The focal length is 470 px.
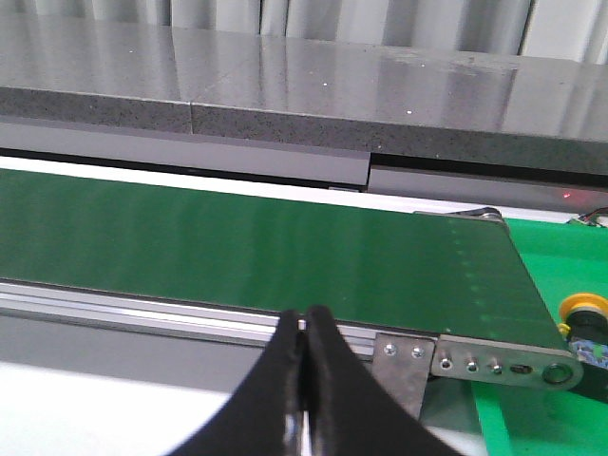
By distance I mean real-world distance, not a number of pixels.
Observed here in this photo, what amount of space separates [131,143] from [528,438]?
0.520m

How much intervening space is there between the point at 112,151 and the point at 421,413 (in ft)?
1.589

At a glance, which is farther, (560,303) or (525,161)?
(525,161)

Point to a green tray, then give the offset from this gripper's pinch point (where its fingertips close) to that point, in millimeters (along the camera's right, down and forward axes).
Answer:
(560, 249), offset (261, 1, 362)

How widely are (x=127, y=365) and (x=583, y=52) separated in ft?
3.747

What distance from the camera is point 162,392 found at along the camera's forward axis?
31.1cm

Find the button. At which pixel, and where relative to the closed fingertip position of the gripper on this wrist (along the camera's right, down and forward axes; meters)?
[586, 324], offset (0.207, 0.047, 0.231)

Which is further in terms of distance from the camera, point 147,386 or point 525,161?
point 525,161

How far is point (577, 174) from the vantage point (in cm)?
57.0

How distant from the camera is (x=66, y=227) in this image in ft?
1.143

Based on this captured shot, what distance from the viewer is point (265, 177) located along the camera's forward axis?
1.981 feet

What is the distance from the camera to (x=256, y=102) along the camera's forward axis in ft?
1.886

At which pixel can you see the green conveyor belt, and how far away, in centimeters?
(238, 249), 33.7 centimeters

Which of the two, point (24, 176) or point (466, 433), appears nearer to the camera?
point (466, 433)

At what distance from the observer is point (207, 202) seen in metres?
0.396

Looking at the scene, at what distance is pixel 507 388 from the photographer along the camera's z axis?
32.6 centimetres

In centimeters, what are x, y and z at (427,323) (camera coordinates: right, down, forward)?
(7.5, 6.3, 27.8)

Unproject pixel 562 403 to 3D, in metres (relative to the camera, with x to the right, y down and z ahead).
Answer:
(0.177, 0.126, 0.318)

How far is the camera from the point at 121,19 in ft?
3.647

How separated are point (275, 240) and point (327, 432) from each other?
0.285m
